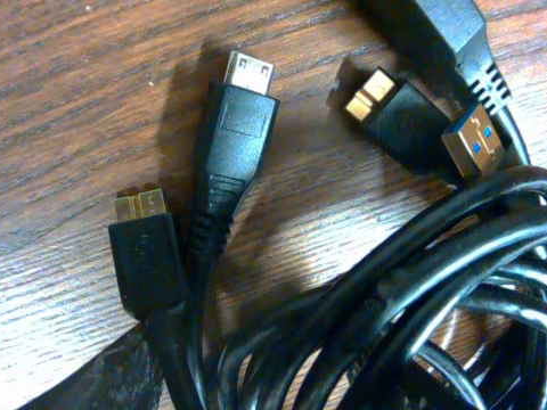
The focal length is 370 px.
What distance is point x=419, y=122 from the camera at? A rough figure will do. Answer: 9 cm.
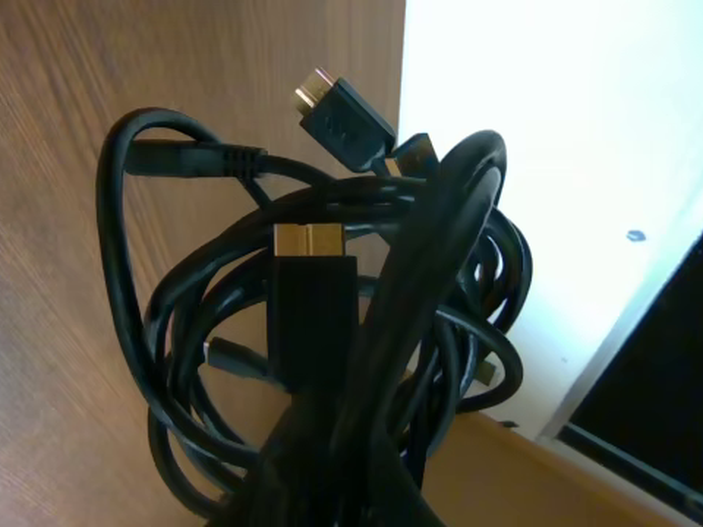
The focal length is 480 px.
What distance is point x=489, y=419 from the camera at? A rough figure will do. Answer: 102 cm.
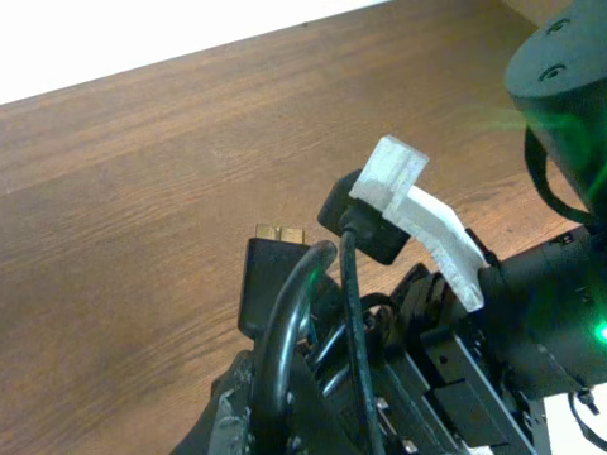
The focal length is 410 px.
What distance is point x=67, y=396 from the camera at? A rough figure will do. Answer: 34 cm.
